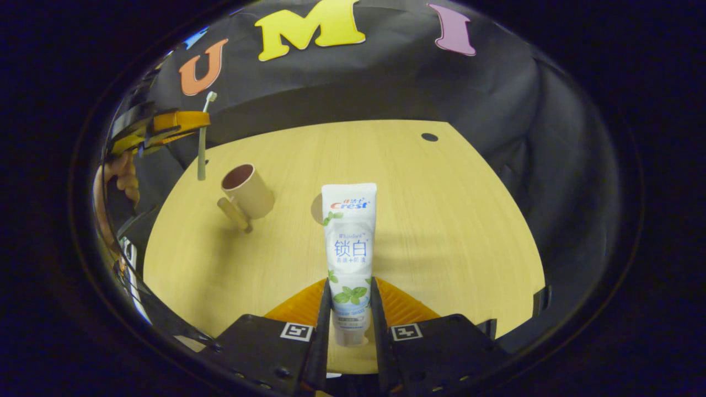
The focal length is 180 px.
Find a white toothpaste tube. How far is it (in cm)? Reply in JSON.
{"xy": [346, 199], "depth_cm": 11.2}
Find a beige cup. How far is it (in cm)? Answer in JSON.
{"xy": [251, 197], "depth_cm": 28.7}
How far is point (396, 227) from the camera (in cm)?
29.3
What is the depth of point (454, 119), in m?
0.537
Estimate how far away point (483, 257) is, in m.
0.233
